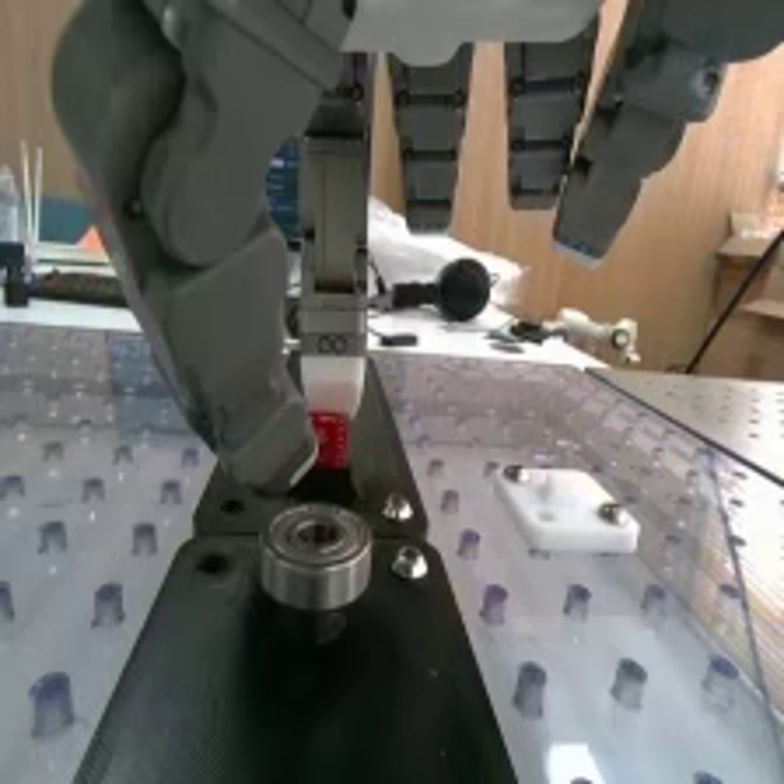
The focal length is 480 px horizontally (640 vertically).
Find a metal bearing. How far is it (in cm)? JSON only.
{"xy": [316, 558], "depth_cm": 9.4}
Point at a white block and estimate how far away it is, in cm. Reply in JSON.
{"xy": [572, 512], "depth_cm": 16.2}
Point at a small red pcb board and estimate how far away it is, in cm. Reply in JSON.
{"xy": [334, 442], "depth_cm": 15.2}
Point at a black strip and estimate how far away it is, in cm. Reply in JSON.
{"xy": [299, 701], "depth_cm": 8.7}
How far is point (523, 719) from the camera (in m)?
0.099
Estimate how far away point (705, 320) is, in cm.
293.6
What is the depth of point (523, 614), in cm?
12.7
